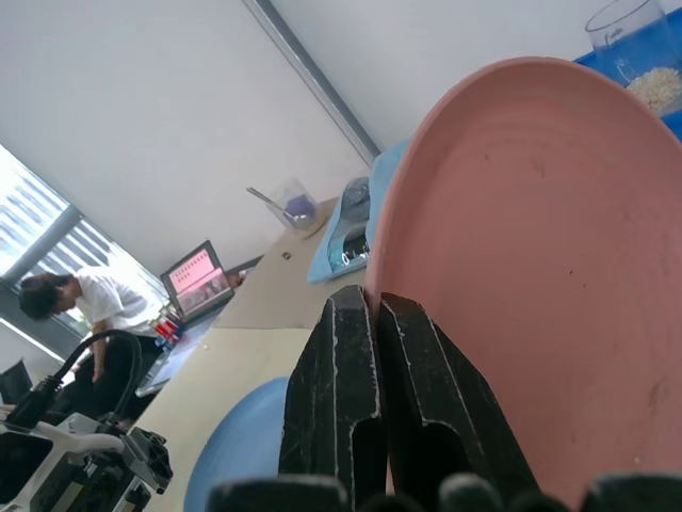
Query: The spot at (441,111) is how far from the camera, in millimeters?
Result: 116 mm
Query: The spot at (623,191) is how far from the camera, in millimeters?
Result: 165 mm
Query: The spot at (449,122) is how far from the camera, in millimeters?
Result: 123 mm
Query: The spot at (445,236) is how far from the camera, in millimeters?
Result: 128 mm
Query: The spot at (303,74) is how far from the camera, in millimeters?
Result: 947 mm
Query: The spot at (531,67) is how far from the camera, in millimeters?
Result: 137 mm
